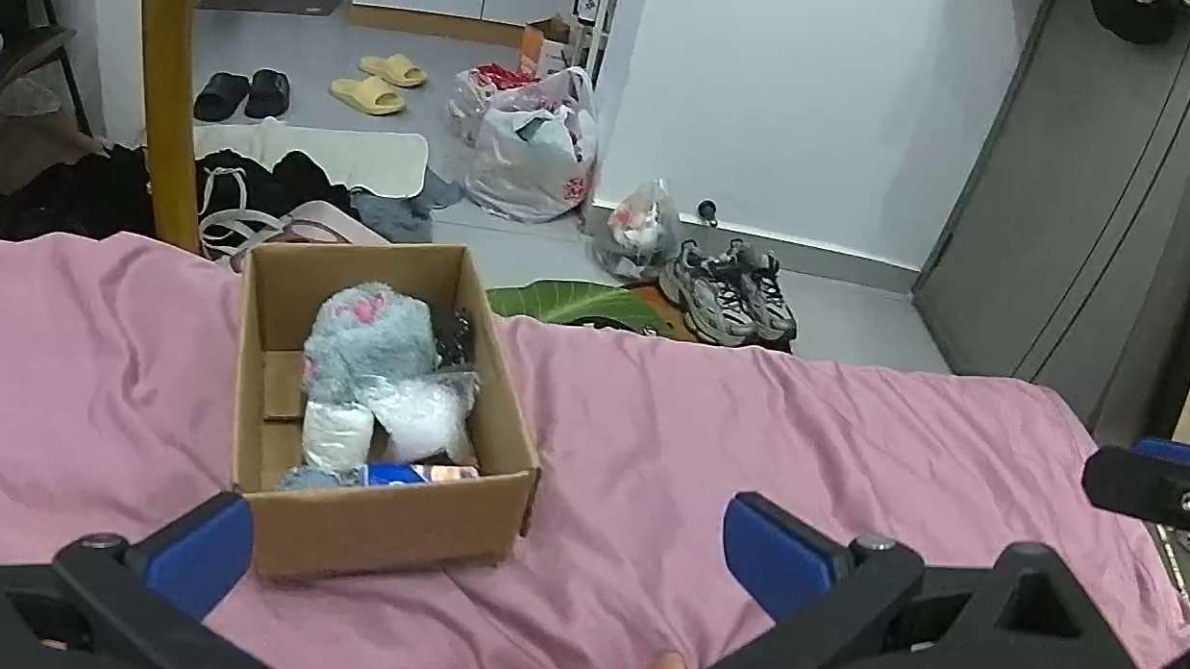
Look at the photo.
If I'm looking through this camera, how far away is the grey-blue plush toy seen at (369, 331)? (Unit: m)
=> 0.440m
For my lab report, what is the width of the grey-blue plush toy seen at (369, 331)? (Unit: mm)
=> 86mm
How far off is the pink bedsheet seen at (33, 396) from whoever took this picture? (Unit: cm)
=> 43.2cm
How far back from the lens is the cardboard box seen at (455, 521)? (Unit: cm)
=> 35.9cm
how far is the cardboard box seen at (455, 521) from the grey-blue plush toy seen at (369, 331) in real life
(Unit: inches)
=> 5.4in
